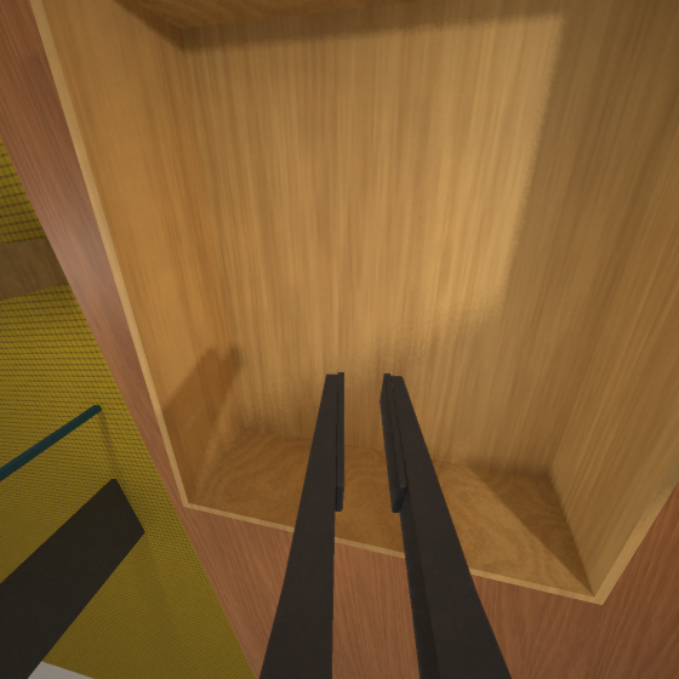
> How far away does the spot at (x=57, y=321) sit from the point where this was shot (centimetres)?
Roughly 144.0 centimeters from the viewpoint.
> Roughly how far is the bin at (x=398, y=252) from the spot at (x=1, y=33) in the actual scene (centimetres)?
They're about 30.0 centimeters apart.
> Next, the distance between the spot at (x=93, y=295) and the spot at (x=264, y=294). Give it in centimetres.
About 16.9 centimeters apart.
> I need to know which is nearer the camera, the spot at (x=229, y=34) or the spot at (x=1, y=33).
The spot at (x=229, y=34) is nearer the lens.
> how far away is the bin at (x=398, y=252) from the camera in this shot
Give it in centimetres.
Its depth is about 21.6 centimeters.
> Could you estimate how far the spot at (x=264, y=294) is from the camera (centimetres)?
Estimated at 25.1 centimeters.
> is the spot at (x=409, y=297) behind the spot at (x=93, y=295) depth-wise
nope
